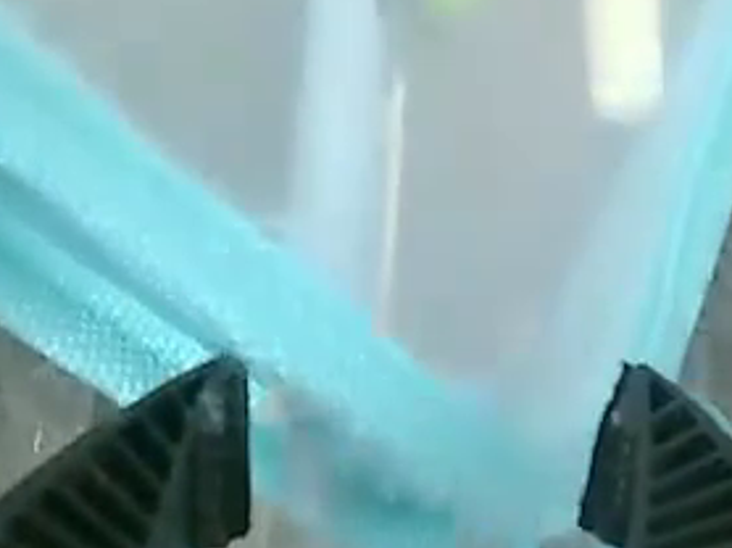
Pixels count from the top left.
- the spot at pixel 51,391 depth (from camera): 23.3 centimetres
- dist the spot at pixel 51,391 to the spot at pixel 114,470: 12.9 centimetres
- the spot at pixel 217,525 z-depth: 12.0 centimetres
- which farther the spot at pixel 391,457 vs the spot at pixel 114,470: The spot at pixel 391,457
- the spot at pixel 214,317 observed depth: 12.5 centimetres
